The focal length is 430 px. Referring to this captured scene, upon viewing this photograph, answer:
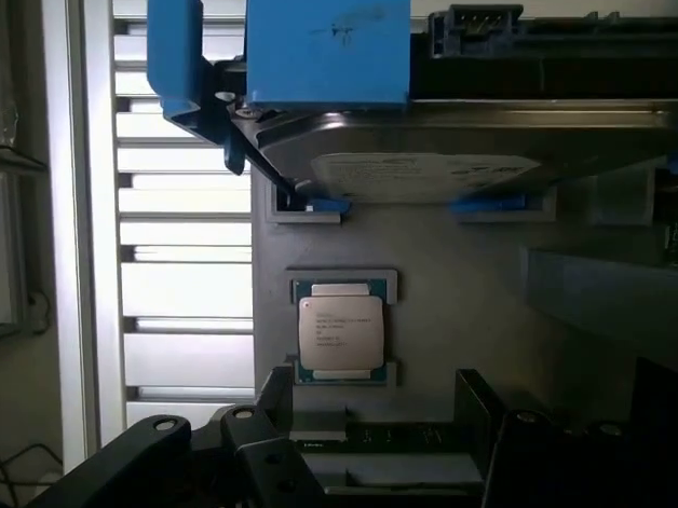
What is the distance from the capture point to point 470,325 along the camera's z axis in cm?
22.3

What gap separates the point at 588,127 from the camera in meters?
0.078

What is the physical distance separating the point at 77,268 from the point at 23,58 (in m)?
1.094

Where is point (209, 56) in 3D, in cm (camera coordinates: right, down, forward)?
(-6.9, -10.5, 22.6)

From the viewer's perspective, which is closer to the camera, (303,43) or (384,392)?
(303,43)

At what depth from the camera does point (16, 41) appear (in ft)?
3.300

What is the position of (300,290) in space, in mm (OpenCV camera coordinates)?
(-19, 19, 215)

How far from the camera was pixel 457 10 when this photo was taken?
7.1 centimetres

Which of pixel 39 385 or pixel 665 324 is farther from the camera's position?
pixel 39 385

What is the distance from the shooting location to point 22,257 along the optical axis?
1.002m

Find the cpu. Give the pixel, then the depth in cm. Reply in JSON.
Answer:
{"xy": [341, 332], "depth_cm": 21.3}

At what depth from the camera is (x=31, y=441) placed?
43.68 inches

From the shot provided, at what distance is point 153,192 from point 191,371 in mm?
101

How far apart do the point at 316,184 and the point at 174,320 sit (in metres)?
0.133

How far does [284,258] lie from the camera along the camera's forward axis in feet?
0.732

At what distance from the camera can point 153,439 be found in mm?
88

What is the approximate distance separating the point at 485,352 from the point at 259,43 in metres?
0.200
